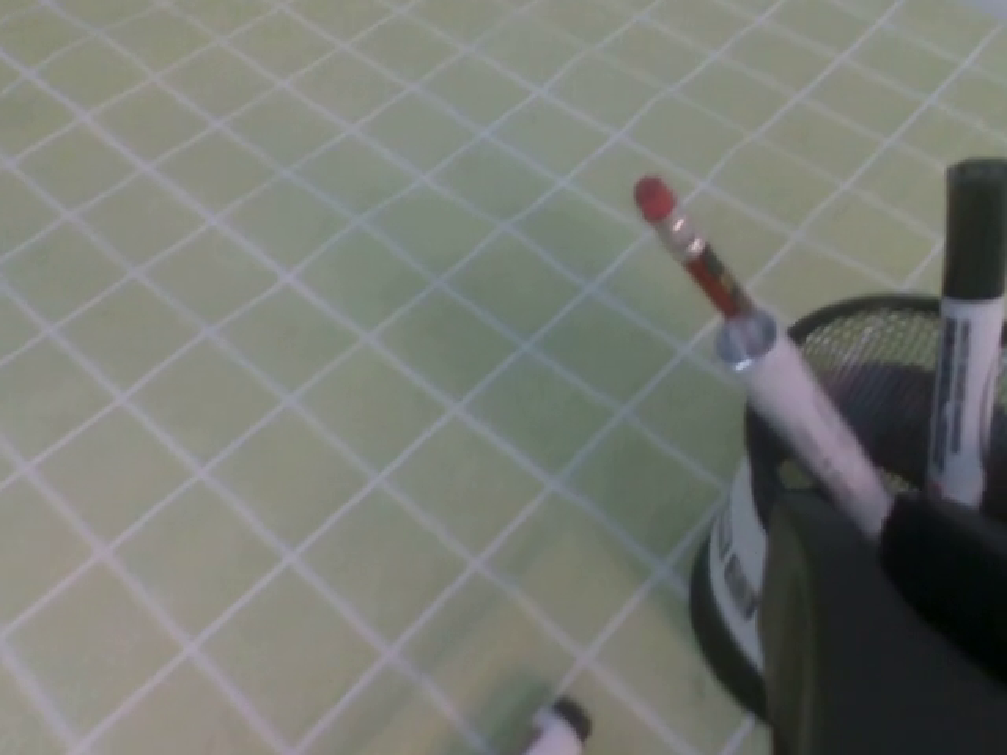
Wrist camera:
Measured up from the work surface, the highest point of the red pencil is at 16.4cm.
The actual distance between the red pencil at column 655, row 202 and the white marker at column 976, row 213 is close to 9.0cm.
